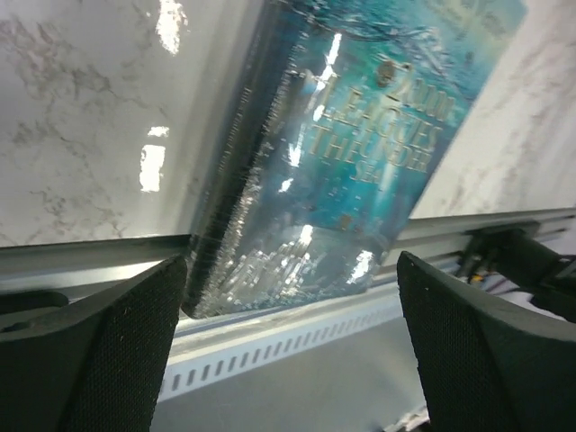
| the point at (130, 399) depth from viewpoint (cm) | 10.0 |
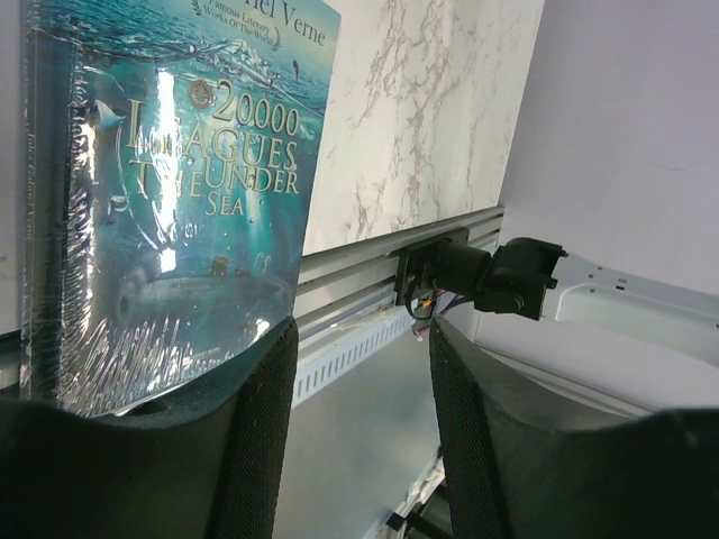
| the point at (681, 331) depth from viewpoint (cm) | 40.9 |
